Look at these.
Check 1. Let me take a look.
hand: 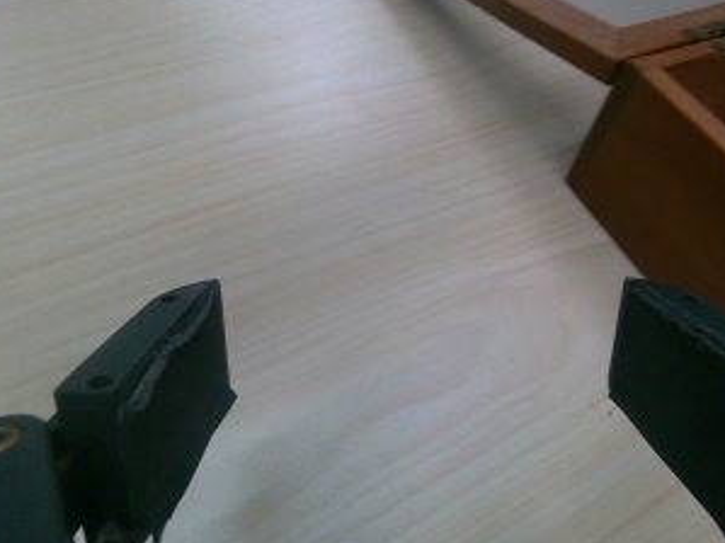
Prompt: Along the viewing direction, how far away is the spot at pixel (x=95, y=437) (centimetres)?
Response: 6.1

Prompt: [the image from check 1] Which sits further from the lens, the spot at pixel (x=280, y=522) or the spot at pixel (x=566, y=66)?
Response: spot at pixel (x=566, y=66)

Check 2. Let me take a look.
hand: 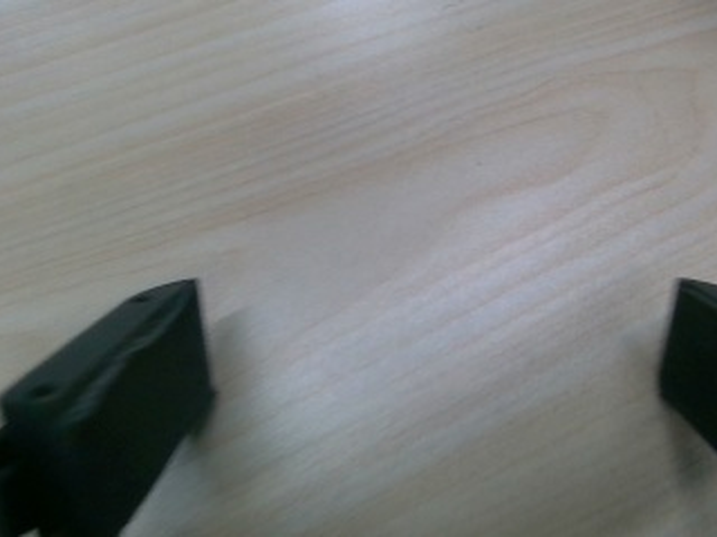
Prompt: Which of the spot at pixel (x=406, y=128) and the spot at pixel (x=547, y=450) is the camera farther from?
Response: spot at pixel (x=406, y=128)

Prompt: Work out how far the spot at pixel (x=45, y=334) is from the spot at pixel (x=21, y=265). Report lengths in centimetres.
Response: 1.9

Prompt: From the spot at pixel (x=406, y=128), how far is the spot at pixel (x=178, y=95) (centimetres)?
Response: 6.1

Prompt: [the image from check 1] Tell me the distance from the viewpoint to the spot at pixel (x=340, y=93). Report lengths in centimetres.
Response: 21.7

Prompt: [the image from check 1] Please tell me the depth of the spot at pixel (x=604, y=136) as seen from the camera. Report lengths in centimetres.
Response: 17.3

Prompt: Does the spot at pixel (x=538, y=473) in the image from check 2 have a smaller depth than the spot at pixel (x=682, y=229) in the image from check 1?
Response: Yep.

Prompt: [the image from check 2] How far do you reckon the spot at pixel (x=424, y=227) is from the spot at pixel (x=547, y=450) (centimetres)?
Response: 5.4

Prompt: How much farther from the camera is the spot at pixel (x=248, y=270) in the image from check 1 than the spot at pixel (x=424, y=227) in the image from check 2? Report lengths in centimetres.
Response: 5.5

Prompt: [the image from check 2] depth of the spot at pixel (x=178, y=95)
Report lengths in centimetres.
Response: 13.1

